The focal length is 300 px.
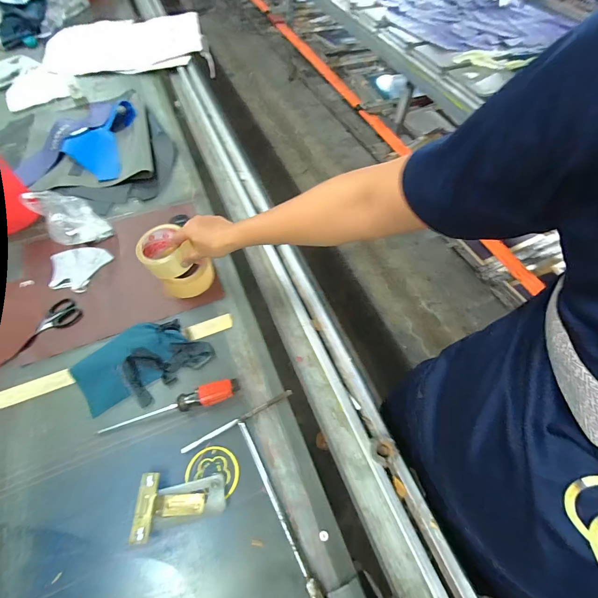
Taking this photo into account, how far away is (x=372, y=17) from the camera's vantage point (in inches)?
57.01

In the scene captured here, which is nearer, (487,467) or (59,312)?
(487,467)

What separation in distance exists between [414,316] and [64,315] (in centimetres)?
143.9

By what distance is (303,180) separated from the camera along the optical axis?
2020mm

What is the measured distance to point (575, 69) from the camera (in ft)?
0.49

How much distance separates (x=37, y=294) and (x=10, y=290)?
64mm

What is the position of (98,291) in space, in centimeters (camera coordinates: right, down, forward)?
(-42.7, -1.6, 64.8)

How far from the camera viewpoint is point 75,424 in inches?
19.91

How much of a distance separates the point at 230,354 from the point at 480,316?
1436 millimetres

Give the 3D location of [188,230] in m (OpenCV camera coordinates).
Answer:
(-0.190, -0.117, 0.521)

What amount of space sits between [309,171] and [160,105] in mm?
1145

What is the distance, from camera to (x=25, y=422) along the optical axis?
0.51 m

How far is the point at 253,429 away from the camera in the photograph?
519 mm

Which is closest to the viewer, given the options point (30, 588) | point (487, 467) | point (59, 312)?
point (487, 467)

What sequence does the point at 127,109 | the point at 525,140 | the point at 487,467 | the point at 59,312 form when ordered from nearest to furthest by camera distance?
the point at 525,140
the point at 487,467
the point at 59,312
the point at 127,109

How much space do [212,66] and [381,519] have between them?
1.80 metres

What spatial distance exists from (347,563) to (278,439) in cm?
19.3

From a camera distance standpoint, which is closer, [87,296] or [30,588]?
[30,588]

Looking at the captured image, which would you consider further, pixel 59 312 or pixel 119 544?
pixel 59 312

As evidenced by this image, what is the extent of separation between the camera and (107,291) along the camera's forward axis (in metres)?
0.65

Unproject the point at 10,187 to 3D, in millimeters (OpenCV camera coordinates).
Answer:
(-703, -271, 741)

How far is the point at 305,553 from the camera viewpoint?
431 mm

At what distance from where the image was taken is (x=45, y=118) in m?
0.98
